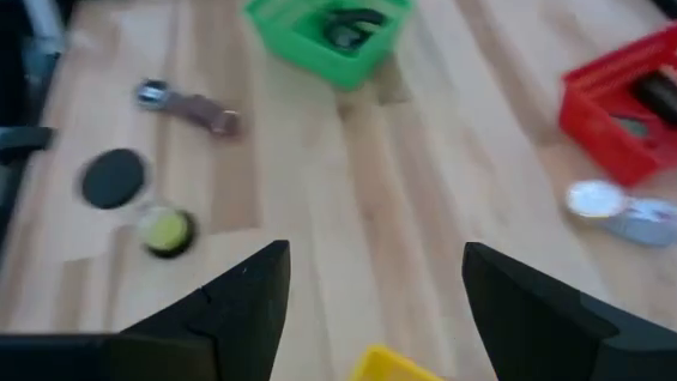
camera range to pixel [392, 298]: 30.6 centimeters.
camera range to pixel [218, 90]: 43.9 centimeters.
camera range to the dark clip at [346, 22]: 43.4 centimeters.
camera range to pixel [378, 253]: 32.7 centimeters.
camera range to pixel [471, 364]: 27.8 centimeters.
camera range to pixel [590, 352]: 5.9 centimeters.
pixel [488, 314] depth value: 9.1 centimeters.
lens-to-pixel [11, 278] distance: 33.8 centimeters.
